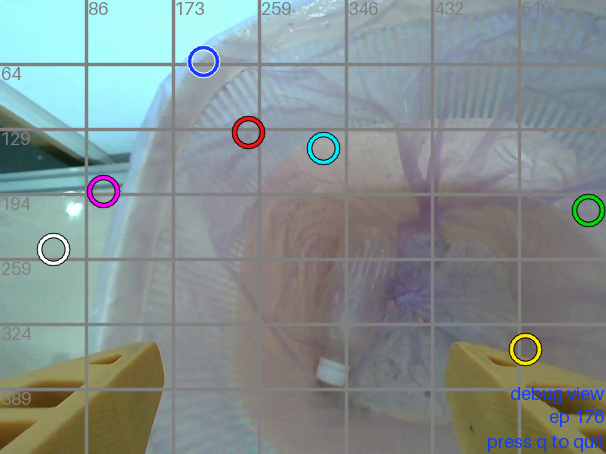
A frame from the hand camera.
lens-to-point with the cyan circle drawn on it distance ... 29cm
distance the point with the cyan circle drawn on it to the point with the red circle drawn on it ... 7cm
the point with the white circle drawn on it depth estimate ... 60cm
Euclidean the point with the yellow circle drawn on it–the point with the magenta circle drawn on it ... 62cm
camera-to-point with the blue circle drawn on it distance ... 20cm
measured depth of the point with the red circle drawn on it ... 24cm
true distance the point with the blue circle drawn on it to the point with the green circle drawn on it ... 24cm
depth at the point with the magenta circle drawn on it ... 62cm
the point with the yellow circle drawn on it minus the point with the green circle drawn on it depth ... 11cm
